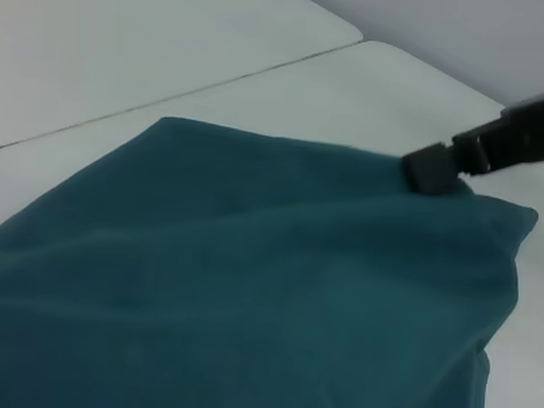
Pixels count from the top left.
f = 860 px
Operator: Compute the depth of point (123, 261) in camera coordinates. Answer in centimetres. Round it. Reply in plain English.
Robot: From the lens, point (123, 261) is about 39cm away.
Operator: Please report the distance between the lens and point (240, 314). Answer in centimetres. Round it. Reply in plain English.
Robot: The distance from the camera to point (240, 314) is 38cm.
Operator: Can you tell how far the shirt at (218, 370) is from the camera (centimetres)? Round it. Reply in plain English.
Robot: The depth of the shirt at (218, 370) is 35cm.
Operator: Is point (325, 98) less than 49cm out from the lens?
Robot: No
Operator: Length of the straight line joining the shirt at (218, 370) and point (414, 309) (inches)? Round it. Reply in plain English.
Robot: Straight-line distance, the shirt at (218, 370) to point (414, 309): 5in.
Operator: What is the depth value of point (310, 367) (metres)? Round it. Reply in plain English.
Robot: The z-distance from the camera to point (310, 367) is 0.37m.
